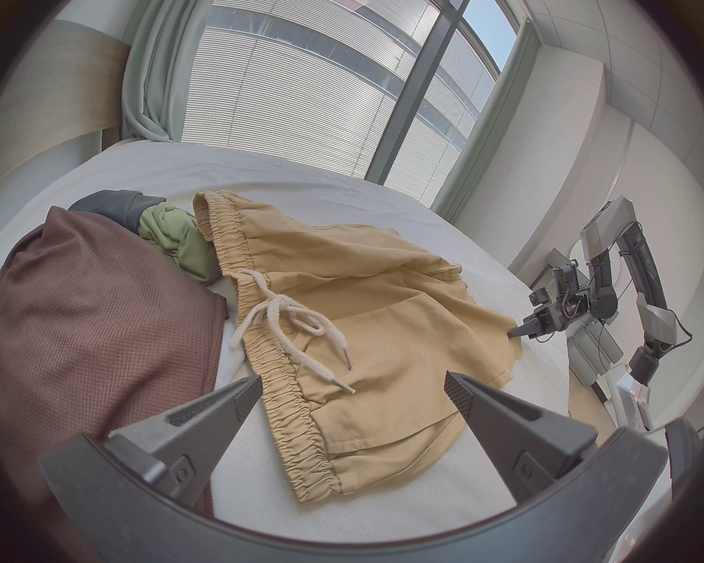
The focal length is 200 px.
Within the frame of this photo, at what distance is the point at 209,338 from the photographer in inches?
4.69

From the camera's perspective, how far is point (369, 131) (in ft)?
3.838

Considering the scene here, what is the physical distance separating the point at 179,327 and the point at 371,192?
3.221ft

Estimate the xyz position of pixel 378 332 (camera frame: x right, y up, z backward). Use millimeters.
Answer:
(30, -56, -214)

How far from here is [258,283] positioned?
150 mm

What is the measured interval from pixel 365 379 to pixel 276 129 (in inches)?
50.30

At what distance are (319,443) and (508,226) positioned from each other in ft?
7.350

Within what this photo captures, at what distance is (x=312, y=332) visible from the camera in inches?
6.53

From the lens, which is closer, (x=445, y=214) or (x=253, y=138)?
(x=253, y=138)

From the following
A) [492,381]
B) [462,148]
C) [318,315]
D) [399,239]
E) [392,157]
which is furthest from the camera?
[462,148]

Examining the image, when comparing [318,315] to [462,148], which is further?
[462,148]

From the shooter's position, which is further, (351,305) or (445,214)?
(445,214)

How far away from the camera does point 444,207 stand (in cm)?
174.7

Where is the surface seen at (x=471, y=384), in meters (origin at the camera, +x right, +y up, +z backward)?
(0.054, -0.047, -0.075)

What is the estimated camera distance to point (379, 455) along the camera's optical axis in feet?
0.363

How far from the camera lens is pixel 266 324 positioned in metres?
0.157

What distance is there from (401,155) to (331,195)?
1.094 m

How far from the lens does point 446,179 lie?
5.305 ft

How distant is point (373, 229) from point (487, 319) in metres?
0.312

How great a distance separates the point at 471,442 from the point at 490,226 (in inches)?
85.00

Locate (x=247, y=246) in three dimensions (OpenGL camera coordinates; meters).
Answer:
(-0.096, 0.032, -0.167)

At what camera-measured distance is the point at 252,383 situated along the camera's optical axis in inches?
3.18

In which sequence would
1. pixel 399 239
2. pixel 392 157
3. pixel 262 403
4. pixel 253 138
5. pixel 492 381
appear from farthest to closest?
pixel 392 157 > pixel 253 138 > pixel 399 239 > pixel 492 381 > pixel 262 403
